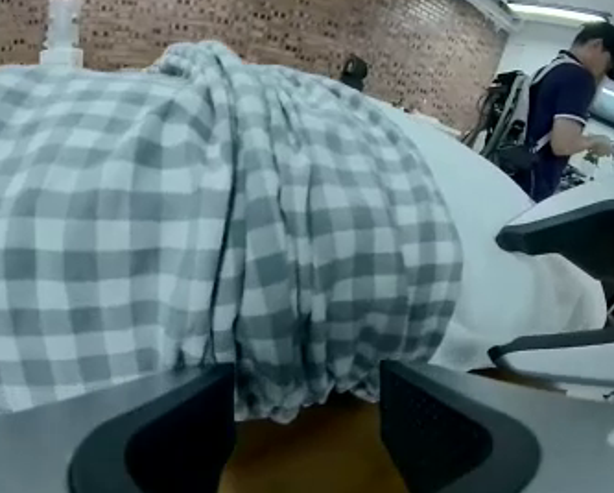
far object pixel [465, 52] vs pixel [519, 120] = Pixel [465, 52]
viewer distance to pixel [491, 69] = 3.58 metres
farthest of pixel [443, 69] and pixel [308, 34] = Pixel [443, 69]
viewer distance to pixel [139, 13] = 1.82 metres
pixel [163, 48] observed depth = 2.09 metres
